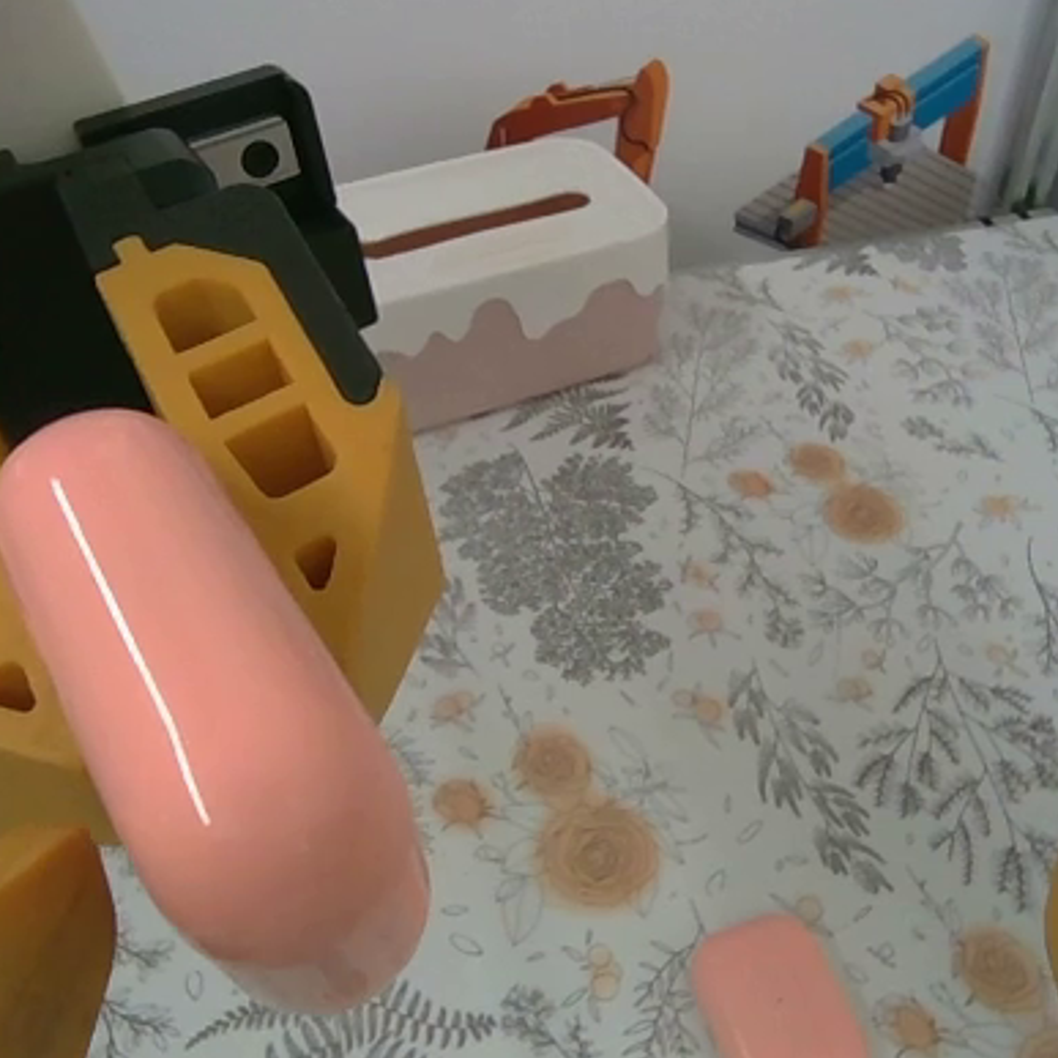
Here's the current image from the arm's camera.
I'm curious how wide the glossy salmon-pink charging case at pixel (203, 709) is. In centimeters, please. 2.1 cm
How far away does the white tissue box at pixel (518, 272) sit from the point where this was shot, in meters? 0.533 m
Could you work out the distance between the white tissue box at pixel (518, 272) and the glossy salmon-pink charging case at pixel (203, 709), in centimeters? 46.6 cm
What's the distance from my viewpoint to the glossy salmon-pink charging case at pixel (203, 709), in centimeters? 8.4 cm
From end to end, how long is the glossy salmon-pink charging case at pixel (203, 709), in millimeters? 60 mm
